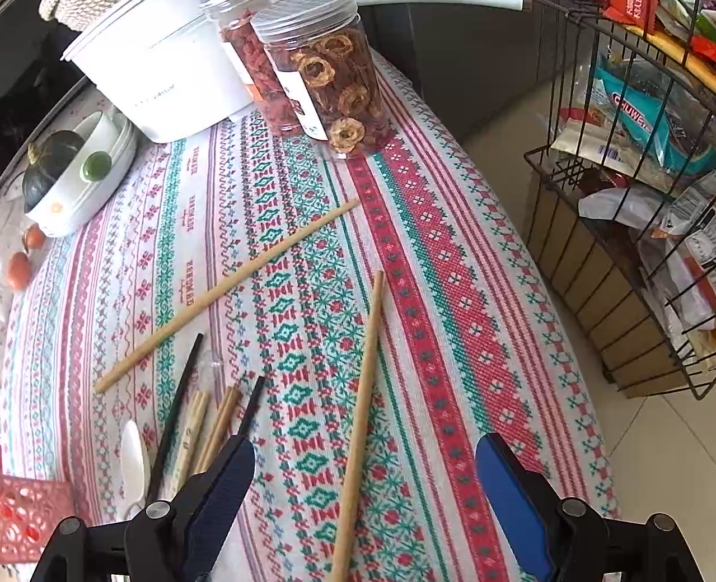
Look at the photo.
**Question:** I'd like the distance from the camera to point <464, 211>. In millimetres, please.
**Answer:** Roughly 193 millimetres from the viewpoint.

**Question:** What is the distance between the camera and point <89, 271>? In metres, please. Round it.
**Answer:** About 0.27 metres.

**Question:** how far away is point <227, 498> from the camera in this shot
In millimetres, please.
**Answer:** Roughly 76 millimetres from the viewpoint.

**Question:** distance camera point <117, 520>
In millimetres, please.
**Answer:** Roughly 159 millimetres.

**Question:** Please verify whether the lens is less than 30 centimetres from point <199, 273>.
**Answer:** Yes.

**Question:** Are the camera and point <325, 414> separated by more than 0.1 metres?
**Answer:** Yes.

